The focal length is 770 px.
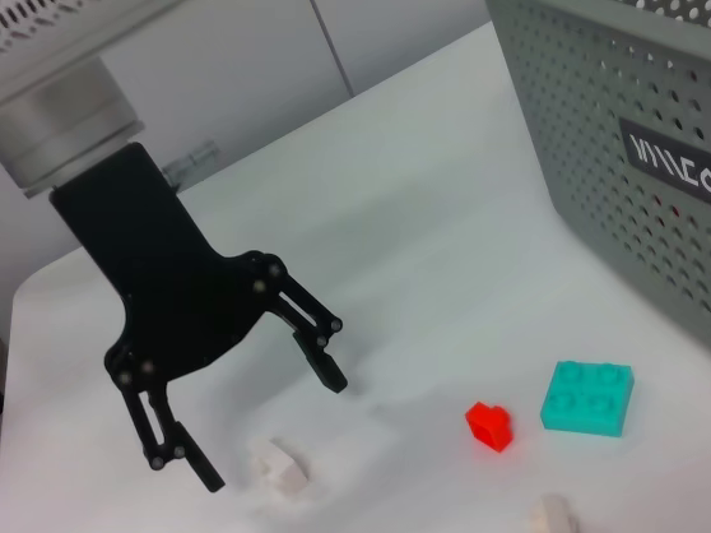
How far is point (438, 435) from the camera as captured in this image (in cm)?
35.5

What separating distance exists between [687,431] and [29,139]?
27.2 centimetres

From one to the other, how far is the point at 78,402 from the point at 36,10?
308 millimetres

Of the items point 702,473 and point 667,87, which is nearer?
point 667,87

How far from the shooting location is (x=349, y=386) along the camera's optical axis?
0.403 metres

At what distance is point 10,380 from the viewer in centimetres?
54.6

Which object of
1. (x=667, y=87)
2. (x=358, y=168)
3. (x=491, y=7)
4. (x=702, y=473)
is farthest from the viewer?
(x=358, y=168)

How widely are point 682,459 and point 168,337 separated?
0.679 ft

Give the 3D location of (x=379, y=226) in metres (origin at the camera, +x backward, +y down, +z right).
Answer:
(-0.510, -0.027, 0.016)

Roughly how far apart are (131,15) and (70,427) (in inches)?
11.87

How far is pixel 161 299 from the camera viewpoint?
0.311 m

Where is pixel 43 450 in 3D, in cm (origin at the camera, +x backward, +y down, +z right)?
(-46.7, 11.1, -18.7)

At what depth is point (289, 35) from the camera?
0.667m

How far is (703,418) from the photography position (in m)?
0.310

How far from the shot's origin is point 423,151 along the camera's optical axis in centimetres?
56.3

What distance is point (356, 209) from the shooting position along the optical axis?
0.538 meters

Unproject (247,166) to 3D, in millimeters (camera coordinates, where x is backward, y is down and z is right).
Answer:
(-666, -87, -93)

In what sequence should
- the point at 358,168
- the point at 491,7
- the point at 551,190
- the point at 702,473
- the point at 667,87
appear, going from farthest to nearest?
the point at 358,168
the point at 551,190
the point at 491,7
the point at 702,473
the point at 667,87

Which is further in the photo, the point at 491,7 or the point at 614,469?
the point at 491,7

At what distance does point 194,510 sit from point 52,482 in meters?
0.110

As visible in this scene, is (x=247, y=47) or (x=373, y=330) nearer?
(x=373, y=330)

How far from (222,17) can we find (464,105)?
0.217 metres

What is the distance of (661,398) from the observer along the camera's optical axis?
32.5cm
